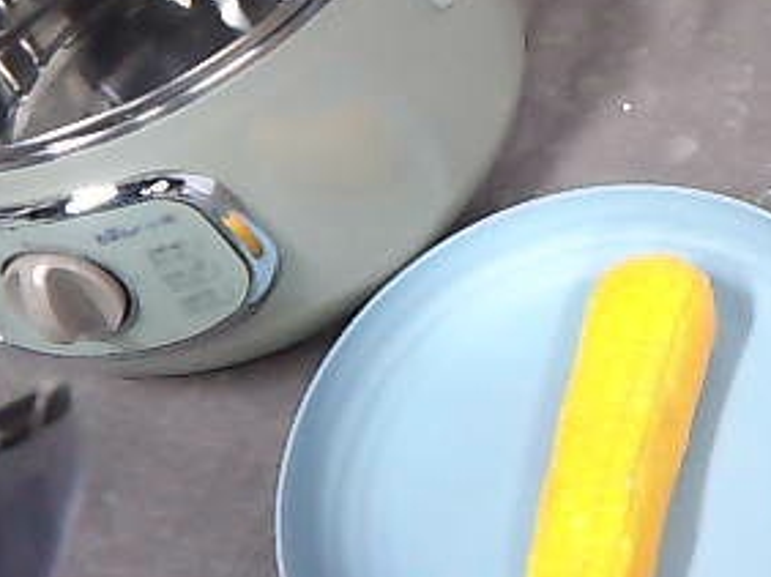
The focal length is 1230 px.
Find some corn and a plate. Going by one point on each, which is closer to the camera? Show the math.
Corn: at (638, 376), depth ≈ 36.6 cm
Plate: at (425, 427), depth ≈ 41.7 cm
Compare the depths: 36.6 < 41.7
Closer to the camera: corn
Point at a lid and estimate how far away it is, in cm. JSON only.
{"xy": [47, 6], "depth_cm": 51.9}
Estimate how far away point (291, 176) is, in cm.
39.1
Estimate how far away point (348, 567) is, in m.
0.387
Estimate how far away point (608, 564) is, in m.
0.335
